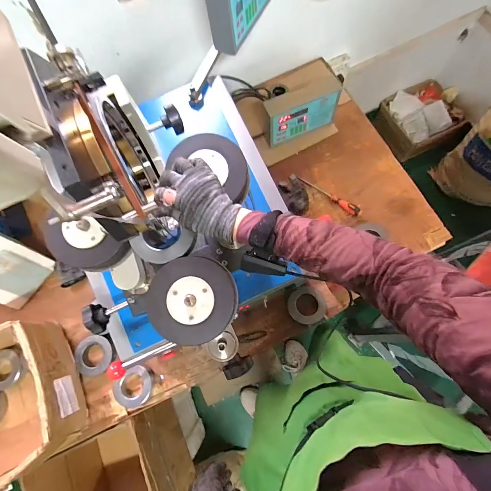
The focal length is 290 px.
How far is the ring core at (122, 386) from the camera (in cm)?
78.3
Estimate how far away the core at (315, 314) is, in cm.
80.1
